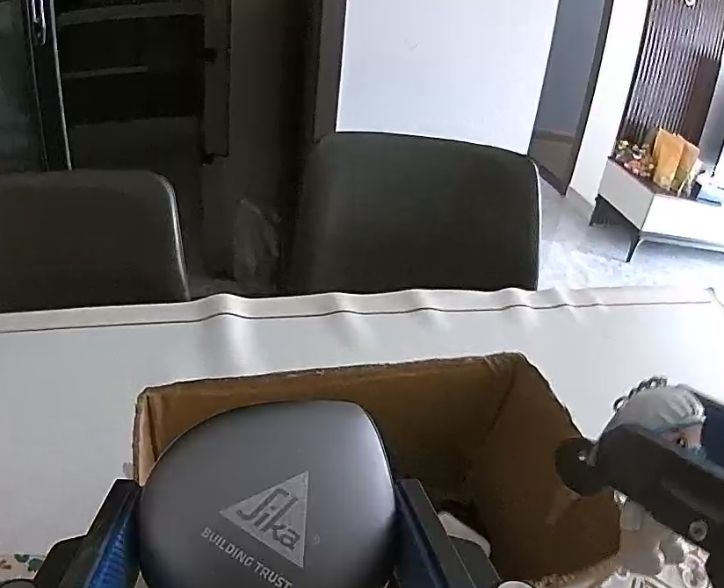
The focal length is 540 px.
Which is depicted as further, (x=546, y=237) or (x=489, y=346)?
(x=546, y=237)

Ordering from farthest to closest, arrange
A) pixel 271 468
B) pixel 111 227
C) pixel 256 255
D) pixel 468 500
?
pixel 256 255, pixel 111 227, pixel 468 500, pixel 271 468

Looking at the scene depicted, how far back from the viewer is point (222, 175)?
5.309 ft

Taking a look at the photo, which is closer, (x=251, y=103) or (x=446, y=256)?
(x=446, y=256)

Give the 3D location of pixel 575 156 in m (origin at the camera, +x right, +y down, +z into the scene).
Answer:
(1.269, -0.819, 2.945)

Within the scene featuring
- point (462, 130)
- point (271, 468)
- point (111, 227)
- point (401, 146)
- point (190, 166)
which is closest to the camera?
point (271, 468)

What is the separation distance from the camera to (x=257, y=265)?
1.823m

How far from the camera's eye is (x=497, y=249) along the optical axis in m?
0.840

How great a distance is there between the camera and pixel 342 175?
30.02 inches

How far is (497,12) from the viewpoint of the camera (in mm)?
1301

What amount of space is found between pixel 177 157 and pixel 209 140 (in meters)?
1.153

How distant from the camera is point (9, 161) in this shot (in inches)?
49.45

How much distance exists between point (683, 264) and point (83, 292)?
305.6cm

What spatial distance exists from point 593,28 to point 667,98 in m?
1.269

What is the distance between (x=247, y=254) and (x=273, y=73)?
62.5 centimetres

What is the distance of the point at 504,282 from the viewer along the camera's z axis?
85.4cm

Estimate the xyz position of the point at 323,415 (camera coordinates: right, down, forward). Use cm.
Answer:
(-0.8, 2.6, 11.3)

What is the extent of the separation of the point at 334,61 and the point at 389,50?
149 millimetres

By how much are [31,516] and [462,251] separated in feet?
2.244

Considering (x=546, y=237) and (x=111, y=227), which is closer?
(x=111, y=227)

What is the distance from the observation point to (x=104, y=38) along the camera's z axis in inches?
103.16

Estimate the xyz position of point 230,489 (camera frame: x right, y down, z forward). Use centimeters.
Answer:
(-2.5, 3.7, 9.6)

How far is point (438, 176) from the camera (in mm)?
798
